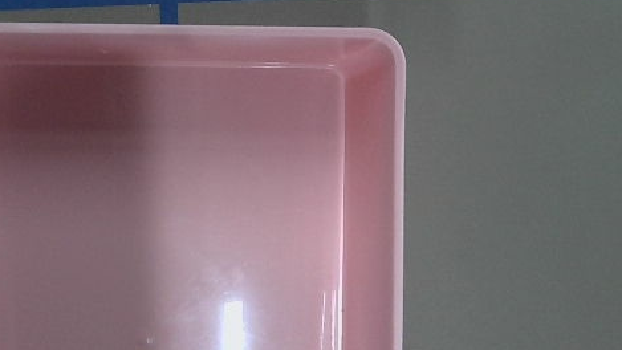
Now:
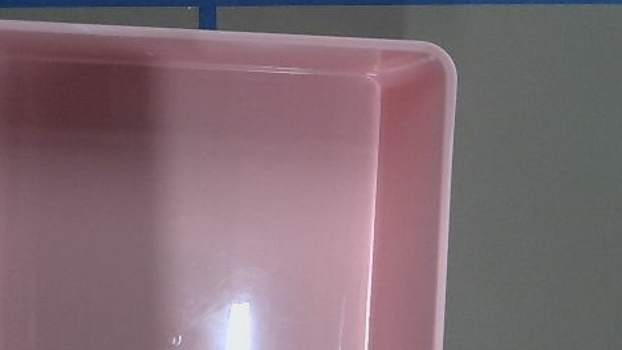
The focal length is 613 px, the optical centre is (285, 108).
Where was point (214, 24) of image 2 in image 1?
[175, 21]
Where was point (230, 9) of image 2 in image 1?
[191, 5]
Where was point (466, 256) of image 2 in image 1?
[438, 245]
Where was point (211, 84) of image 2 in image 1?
[175, 81]
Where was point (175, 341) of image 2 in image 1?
[149, 340]
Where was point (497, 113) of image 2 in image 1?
[465, 100]
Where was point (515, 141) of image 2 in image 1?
[483, 127]
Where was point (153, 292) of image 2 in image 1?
[125, 292]
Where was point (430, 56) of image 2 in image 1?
[379, 43]
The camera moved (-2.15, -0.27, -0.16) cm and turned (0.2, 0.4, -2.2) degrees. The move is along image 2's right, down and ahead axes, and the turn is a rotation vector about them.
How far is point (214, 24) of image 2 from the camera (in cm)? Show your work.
In image 1: (175, 21)
Lens distortion: small
With the camera's turn undone = (175, 21) rotated by (-0.2, -0.4, 2.2) degrees = (174, 19)
Shift in x = 174 − 214 = -40 px
Pixels from centre = 174 − 285 = -111 px
Depth = (focal length × move right − pixels from centre × move ahead) ÷ shift = (613 × (-2.15) − (-111) × (-0.16)) ÷ (-40) = (-1317.95 − 17.76) ÷ (-40) = -1335.71 ÷ (-40) = 33.4 cm
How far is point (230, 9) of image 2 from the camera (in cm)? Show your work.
In image 1: (191, 5)
Lens distortion: small
With the camera's turn undone = (191, 5) rotated by (-0.2, -0.4, 2.2) degrees = (191, 3)
Shift in x = 191 − 230 = -39 px
Pixels from centre = 191 − 285 = -94 px
Depth = (focal length × move right − pixels from centre × move ahead) ÷ shift = (613 × (-2.15) − (-94) × (-0.16)) ÷ (-39) = (-1317.95 − 15.04) ÷ (-39) = -1332.99 ÷ (-39) = 34.2 cm
